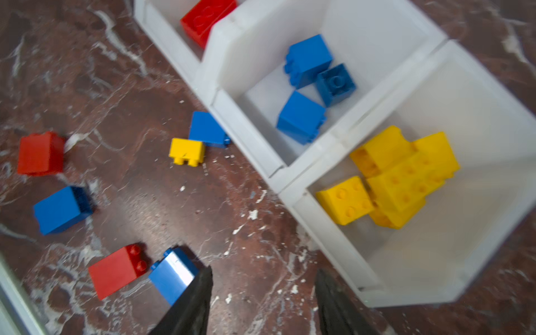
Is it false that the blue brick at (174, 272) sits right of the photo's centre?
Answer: yes
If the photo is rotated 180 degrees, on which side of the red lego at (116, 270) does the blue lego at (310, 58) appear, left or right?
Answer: left
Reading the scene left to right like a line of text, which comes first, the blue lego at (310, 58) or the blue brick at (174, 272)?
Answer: the blue brick
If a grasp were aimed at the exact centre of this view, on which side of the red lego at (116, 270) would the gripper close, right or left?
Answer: right
